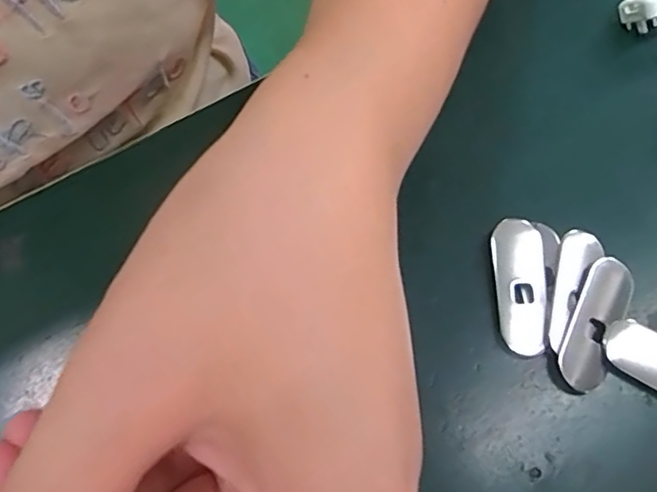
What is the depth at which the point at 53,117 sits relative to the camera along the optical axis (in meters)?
0.23

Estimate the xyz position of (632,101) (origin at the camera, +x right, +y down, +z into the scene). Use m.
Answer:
(0.132, -0.063, 0.241)

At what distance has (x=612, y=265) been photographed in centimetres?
20.5

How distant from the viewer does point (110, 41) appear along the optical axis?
214 millimetres

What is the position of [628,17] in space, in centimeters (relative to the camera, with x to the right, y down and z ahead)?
(13.2, -10.1, 24.6)

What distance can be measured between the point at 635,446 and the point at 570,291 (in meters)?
0.06

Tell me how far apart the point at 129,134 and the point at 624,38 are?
23.9cm

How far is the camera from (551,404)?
19.3 cm

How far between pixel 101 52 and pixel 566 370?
203 millimetres

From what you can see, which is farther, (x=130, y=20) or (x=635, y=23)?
(x=635, y=23)

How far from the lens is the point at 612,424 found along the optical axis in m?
0.19

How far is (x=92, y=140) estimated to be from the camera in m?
0.28

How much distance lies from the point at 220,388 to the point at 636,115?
22.3 centimetres

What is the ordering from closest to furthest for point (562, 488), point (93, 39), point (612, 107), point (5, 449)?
point (5, 449), point (562, 488), point (93, 39), point (612, 107)

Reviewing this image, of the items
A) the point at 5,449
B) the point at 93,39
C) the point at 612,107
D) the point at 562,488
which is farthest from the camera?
the point at 612,107

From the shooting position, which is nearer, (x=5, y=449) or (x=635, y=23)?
(x=5, y=449)

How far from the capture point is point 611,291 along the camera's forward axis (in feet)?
0.66

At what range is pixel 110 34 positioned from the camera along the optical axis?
211mm

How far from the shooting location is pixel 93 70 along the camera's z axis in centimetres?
21.9

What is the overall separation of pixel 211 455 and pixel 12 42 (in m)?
0.16

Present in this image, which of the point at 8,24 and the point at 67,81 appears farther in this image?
the point at 67,81

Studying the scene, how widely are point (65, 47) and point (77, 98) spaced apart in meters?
0.03

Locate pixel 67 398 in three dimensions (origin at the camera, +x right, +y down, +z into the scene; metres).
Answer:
(-0.043, 0.025, 0.094)
